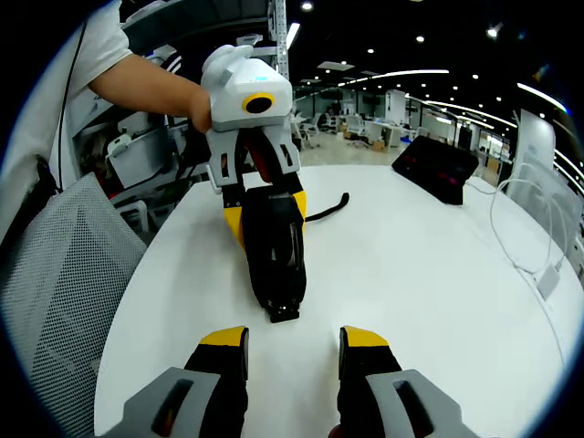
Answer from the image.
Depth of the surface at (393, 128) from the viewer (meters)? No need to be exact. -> 3.5 m.
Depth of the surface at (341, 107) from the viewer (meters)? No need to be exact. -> 4.6 m.
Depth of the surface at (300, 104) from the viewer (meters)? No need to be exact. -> 4.7 m.
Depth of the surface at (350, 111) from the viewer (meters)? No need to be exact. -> 4.6 m.
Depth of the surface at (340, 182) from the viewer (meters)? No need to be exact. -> 0.4 m.
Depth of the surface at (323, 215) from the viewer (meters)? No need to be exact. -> 0.3 m.
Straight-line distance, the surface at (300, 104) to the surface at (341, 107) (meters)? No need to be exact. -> 1.2 m.
